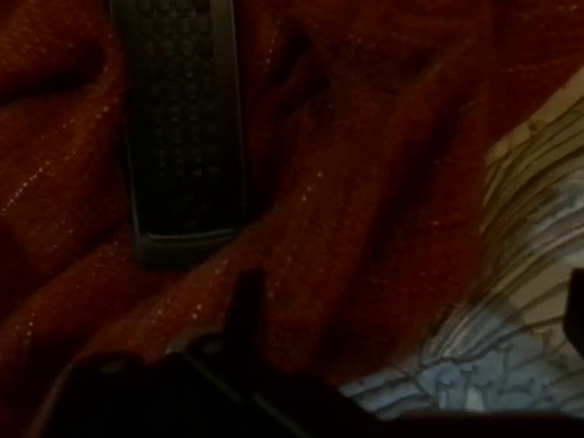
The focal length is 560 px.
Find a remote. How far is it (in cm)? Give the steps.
Position in the image: (184, 113)
Opposite edges: (127, 109), (239, 98)
Size in the image = √((239 - 127)² + (109 - 98)²) = 113 px
Physical size ≈ 4.4 cm
Depth = focal length × physical size / size in the image = 560 × 4.4 / 113 = 21.8 cm
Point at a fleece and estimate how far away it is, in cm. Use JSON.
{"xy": [29, 175], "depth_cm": 22.0}
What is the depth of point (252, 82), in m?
0.233
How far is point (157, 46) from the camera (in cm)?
21.7
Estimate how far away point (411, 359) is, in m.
0.210
